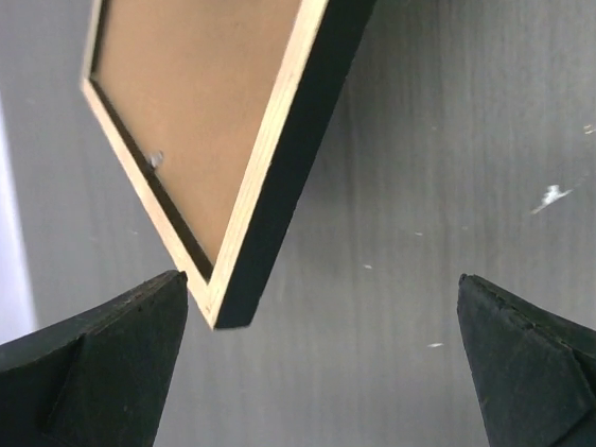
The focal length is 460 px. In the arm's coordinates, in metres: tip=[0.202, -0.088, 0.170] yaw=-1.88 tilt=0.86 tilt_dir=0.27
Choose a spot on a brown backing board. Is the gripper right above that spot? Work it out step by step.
Brown backing board: at (222, 47)
Where the gripper would land: (462, 218)
Gap right in the image ~ -0.099 m
Gap up in the image ~ 0.092 m
Image right, in the arm's axes = (cos(yaw), sin(yaw)) = (cos(-1.88), sin(-1.88)) = (-0.304, -0.953)
Image up, in the arm's axes = (-sin(yaw), cos(yaw)) = (0.953, -0.304)
Move = gap right * image right + gap up * image up = -0.099 * (-0.304, -0.953) + 0.092 * (0.953, -0.304) = (0.118, 0.066) m
Target = tip + move = (0.202, -0.088) + (0.118, 0.066) = (0.320, -0.022) m
Distance to move = sqrt(0.118**2 + 0.066**2) = 0.135 m
Lined up (within 0.02 m)? 0.135 >= 0.02, so no
